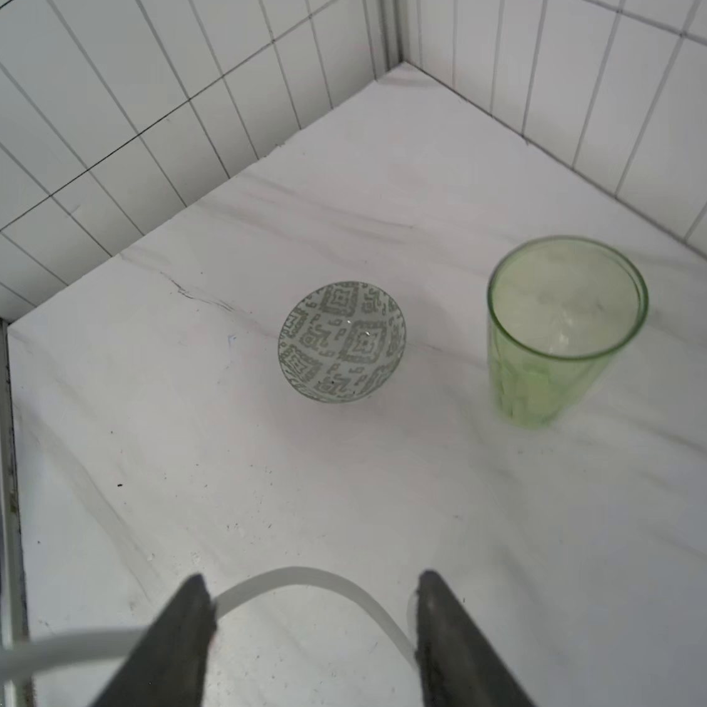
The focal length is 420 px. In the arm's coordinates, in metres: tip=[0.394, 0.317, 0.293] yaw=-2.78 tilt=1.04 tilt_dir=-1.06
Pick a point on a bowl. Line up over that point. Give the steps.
Bowl: at (342, 339)
Spot straight below the gripper: (397, 628)
Error right in the picture ~ -0.032 m
Error up in the picture ~ 0.233 m
Picture right, in the arm's axes = (cos(yaw), sin(yaw)) = (cos(-2.78), sin(-2.78)) = (-0.935, -0.354)
Picture up, in the arm's axes = (-sin(yaw), cos(yaw)) = (0.354, -0.935)
Move = error right * picture right + error up * picture up = -0.032 * (-0.935, -0.354) + 0.233 * (0.354, -0.935) = (0.112, -0.207) m
Goal = tip + move = (0.394, 0.317) + (0.112, -0.207) = (0.506, 0.110) m
Length of the move = sqrt(0.112**2 + (-0.207)**2) = 0.235 m
Lined up before the move (within 0.02 m)? 0.235 >= 0.02, so no
